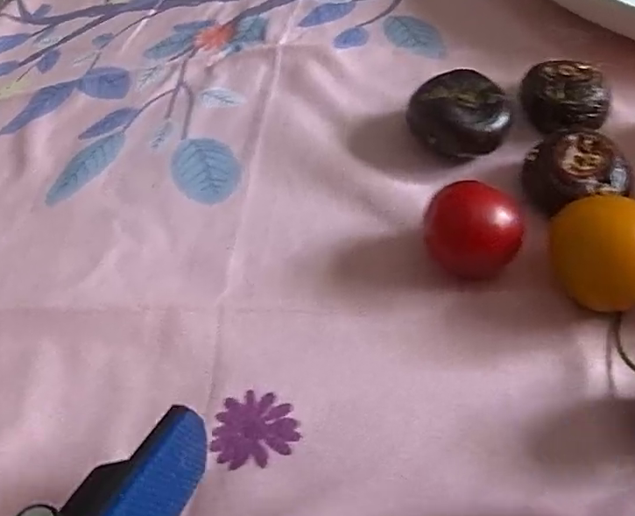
Looking at this photo, is the spot at (271, 374) or the spot at (631, 144) farther from where the picture was taken?
=> the spot at (631, 144)
quick q: the spot at (554, 102) under 10 centimeters from the cam? (yes/no)
=> no
Quick one: depth of the spot at (456, 189), in centimetres?
=> 16.1 centimeters
How far is the spot at (631, 144) away from the spot at (336, 12), in centimetres?
=> 17.3 centimeters
distance from camera to the spot at (110, 77), in centimetres?
=> 28.0 centimeters
Checking: how far is the spot at (271, 374) from the spot at (110, 77), in centimetres?
=> 20.9 centimeters
